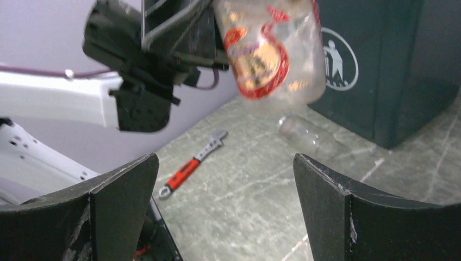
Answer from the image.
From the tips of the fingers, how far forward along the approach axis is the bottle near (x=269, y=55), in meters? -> 0.03 meters.
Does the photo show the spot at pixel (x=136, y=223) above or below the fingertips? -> Below.
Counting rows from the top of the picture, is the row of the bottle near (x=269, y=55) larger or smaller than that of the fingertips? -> Smaller.
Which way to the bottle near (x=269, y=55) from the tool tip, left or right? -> Right.
